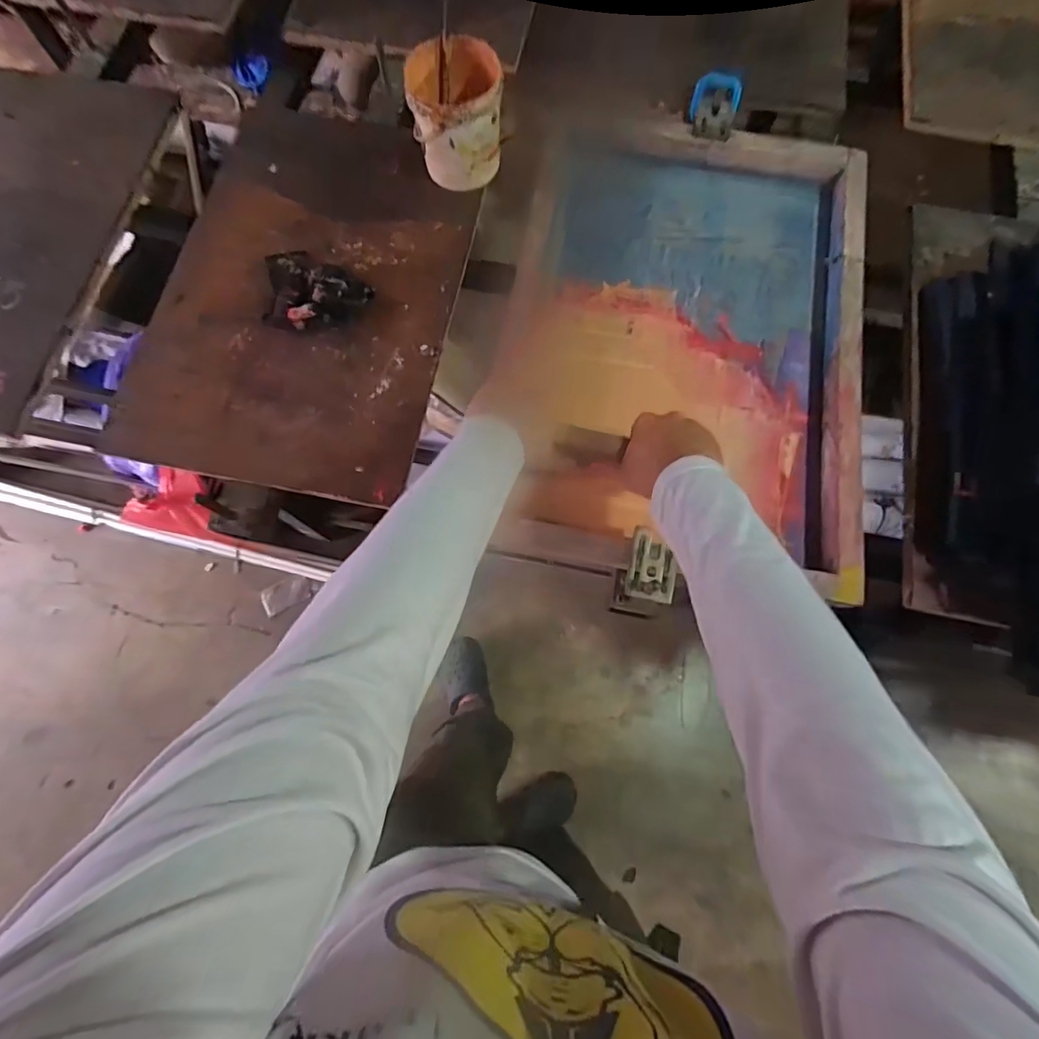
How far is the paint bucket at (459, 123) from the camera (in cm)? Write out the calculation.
Endpoints: (452, 34), (452, 191)
Physical size ≈ 21.9 cm
Size in the image = 191 - 34 = 157 px
Focal length ≈ 510 px
Distance from the camera = focal length × physical size / size in the image = 510 × 21.9 / 157 = 71.1 cm
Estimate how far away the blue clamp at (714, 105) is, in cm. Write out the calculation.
Endpoints: (724, 72), (705, 138)
Physical size ≈ 10.3 cm
Size in the image = √((724 - 705)² + (138 - 72)²) = 69 px
Distance from the camera = focal length × physical size / size in the image = 510 × 10.3 / 69 = 76.1 cm
